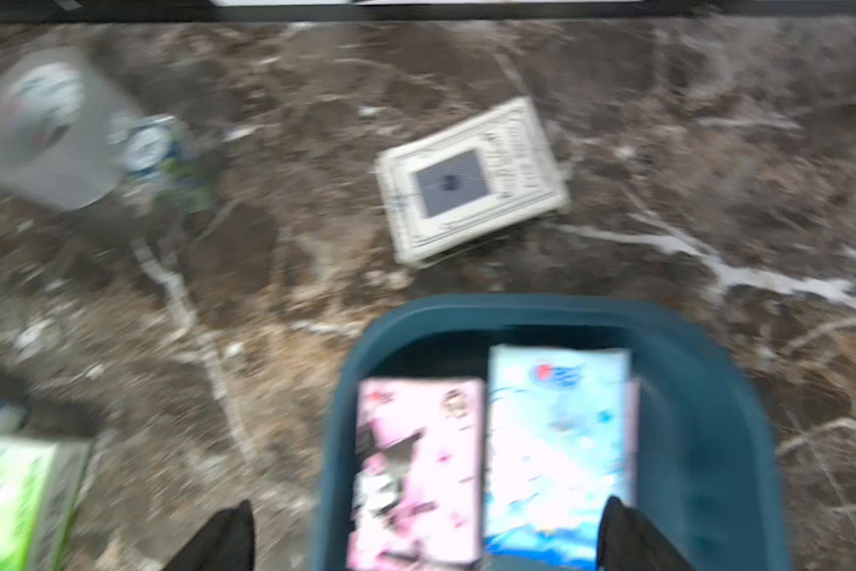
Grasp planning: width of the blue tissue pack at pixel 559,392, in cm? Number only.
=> 5.3
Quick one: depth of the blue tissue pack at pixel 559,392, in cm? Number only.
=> 19.5
